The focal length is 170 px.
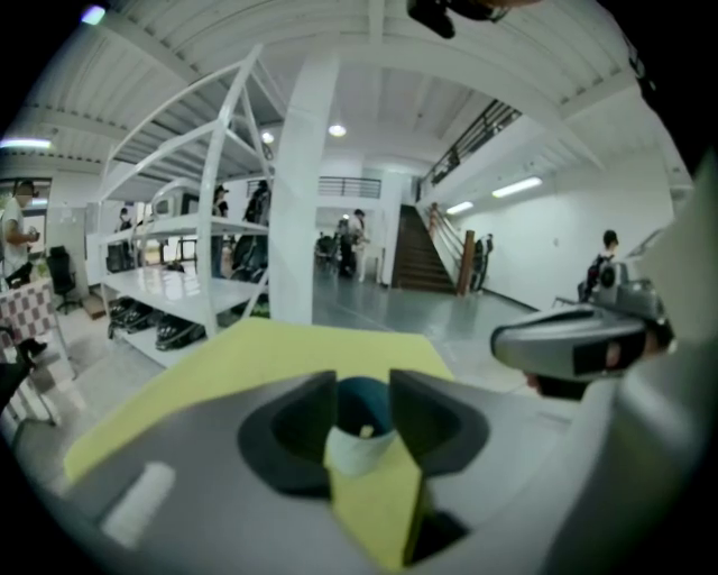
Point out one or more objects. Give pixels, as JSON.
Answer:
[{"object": "spoon", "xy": [367, 430]}, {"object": "cup", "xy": [357, 450]}]

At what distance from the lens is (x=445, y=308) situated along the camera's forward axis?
2.003 m

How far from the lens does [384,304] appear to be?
6.381ft

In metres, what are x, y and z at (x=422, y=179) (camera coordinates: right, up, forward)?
(2.345, 4.104, 5.495)

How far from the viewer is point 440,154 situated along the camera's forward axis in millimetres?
4792

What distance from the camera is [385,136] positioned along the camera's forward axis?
4666mm

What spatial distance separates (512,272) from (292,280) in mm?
4058

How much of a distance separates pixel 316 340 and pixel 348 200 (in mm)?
6359

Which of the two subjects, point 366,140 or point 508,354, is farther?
point 366,140

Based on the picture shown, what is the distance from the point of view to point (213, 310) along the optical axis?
56.8 cm

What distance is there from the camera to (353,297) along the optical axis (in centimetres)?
214.4

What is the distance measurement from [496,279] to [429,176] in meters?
4.198

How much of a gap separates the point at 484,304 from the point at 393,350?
8.837 ft

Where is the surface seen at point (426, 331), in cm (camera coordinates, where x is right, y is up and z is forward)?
(56.0, -36.7, 133.7)

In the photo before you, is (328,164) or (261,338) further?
(328,164)

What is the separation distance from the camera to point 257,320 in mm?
508

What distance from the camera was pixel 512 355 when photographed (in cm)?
8.6

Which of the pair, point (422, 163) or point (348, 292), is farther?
point (422, 163)
